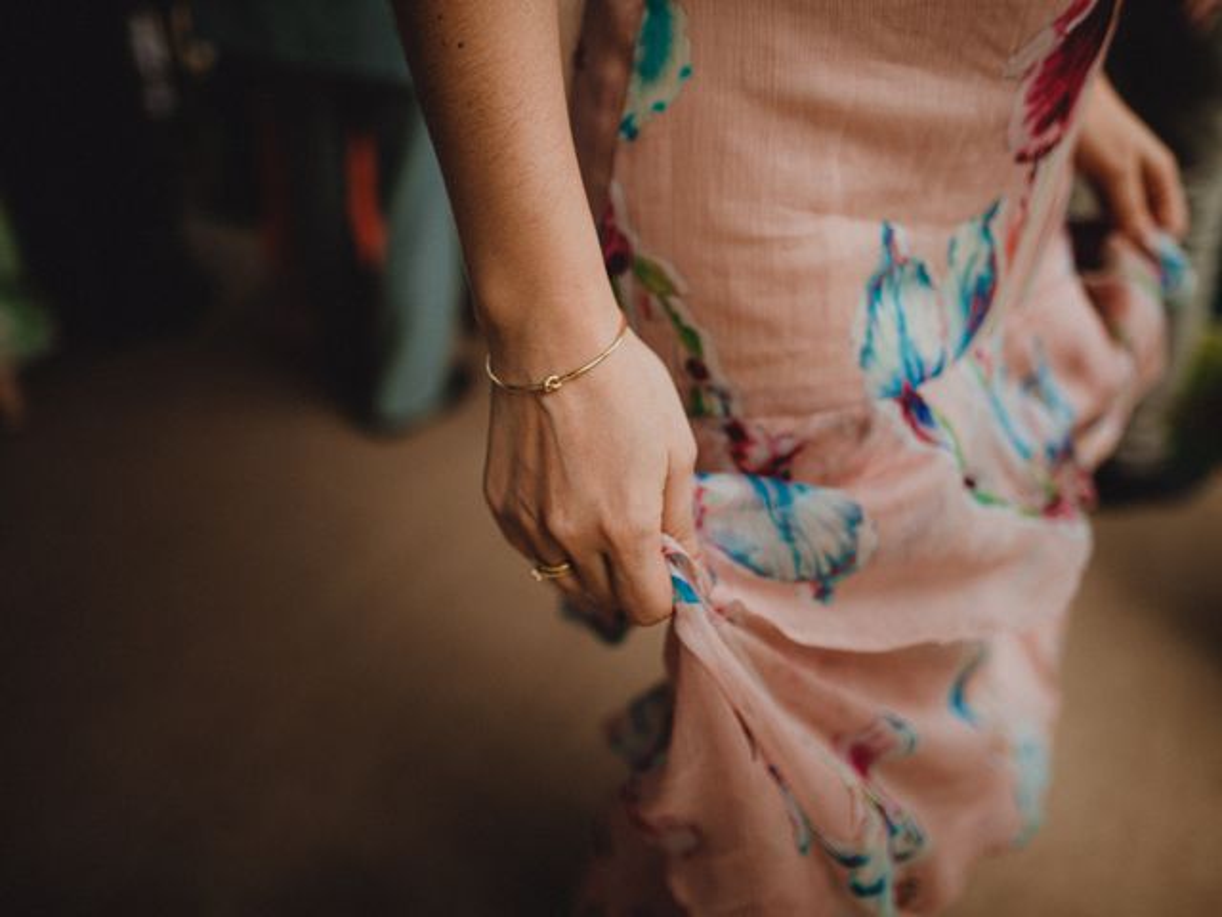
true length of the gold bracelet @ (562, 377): 5.8 cm
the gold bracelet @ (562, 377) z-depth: 41.2 cm
